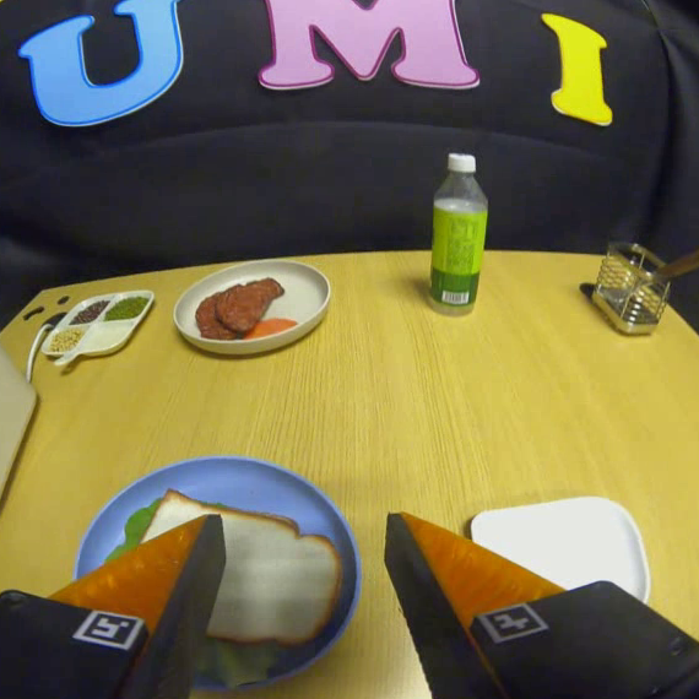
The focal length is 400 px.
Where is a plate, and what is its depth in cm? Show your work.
Pixel: (298, 305)
Edges: (177, 326), (330, 288)
Size in the image = √((330 - 177)² + (326 - 288)²) = 158 px
Physical size ≈ 20.7 cm
Distance = focal length × physical size / size in the image = 400 × 20.7 / 158 = 52.4 cm
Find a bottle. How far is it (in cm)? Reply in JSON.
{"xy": [461, 201], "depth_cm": 37.1}
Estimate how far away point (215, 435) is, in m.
0.357
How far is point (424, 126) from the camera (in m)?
0.504
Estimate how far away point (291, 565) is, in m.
0.224
